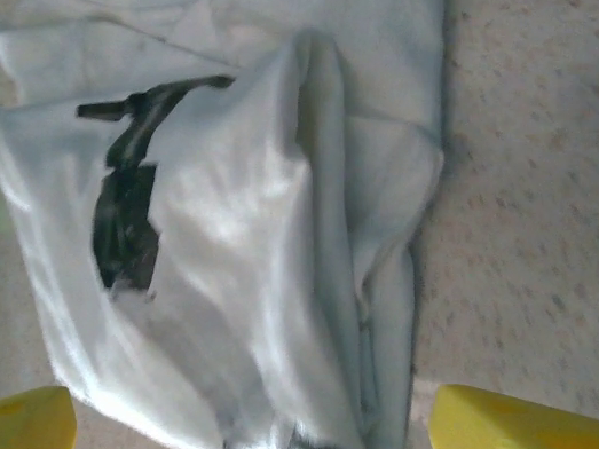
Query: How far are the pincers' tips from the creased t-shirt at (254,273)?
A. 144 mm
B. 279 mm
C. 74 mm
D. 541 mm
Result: C. 74 mm
